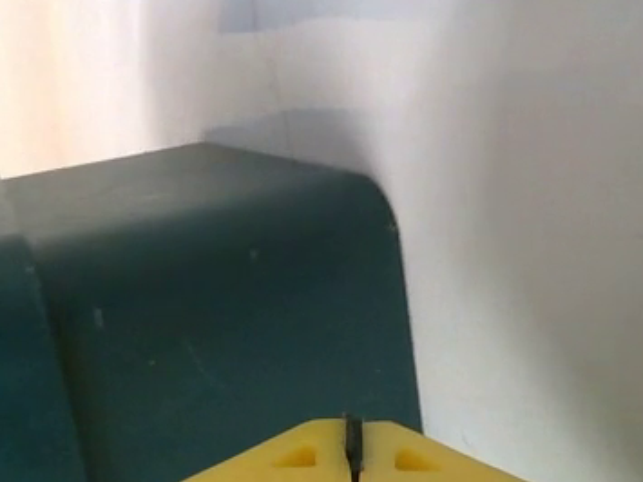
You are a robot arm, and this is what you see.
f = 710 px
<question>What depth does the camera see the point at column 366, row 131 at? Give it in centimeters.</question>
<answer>12.8 centimeters</answer>
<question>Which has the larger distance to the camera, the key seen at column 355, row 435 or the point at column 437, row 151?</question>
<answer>the point at column 437, row 151</answer>
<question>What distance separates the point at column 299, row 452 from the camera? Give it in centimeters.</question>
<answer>8.4 centimeters</answer>
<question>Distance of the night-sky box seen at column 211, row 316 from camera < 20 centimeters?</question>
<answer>yes</answer>
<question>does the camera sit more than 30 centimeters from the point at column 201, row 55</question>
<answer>no</answer>
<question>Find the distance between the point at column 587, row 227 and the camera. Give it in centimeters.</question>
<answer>8.4 centimeters</answer>
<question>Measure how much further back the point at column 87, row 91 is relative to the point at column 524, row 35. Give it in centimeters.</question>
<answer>35.4 centimeters</answer>
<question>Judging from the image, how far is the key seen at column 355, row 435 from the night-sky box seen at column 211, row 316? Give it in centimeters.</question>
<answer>3.8 centimeters</answer>
